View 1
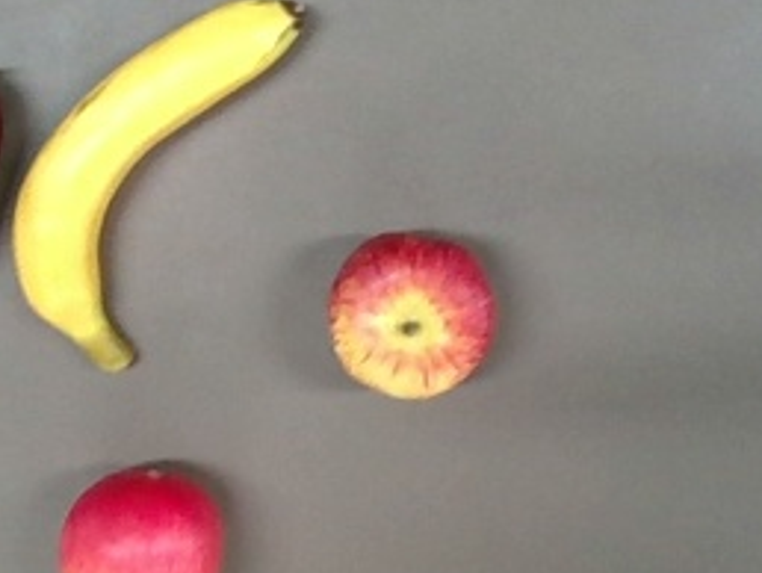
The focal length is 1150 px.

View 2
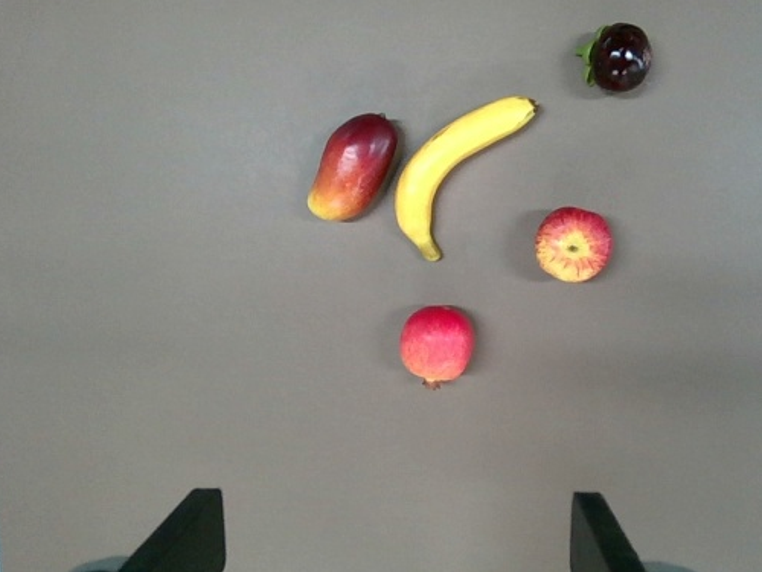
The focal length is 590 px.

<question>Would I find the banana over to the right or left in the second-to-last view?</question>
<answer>Left.</answer>
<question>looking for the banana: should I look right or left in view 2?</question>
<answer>Right.</answer>
